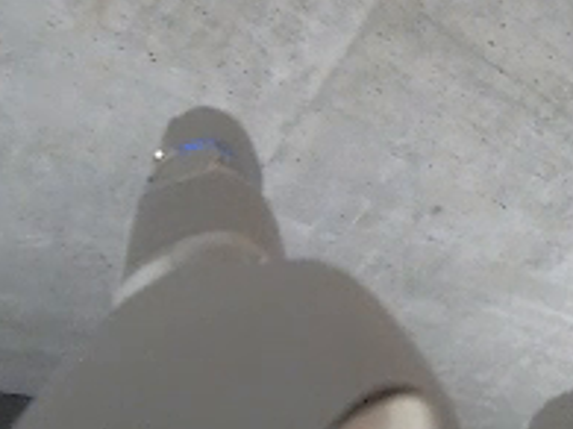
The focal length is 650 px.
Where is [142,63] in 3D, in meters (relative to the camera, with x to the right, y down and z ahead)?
(-0.192, -0.210, 1.117)

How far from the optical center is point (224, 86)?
1143mm

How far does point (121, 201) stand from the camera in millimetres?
1302

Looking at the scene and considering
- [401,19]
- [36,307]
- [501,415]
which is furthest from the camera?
[501,415]

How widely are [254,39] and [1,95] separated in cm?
35.1

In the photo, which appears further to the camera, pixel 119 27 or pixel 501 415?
pixel 501 415

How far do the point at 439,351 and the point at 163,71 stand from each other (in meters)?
0.929

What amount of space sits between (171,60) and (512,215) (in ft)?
2.326

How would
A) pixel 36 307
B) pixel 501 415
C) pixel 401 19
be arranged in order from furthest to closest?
pixel 501 415
pixel 36 307
pixel 401 19

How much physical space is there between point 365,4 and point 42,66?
0.457 metres

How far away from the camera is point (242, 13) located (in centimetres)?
105.5

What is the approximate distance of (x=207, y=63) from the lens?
1.115 meters

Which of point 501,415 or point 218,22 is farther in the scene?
point 501,415

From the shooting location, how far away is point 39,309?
1.473 m

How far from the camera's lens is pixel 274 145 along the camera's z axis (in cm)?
122.2

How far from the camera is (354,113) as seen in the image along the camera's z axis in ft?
3.855

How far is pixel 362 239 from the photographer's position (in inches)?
54.57

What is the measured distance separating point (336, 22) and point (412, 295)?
0.674 meters

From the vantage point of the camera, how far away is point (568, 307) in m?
1.589

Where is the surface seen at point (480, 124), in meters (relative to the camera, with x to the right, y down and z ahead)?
(0.353, -0.154, 1.193)

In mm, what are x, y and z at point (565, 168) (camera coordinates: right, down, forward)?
(565, -84, 1273)

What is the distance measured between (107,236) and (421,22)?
660 mm
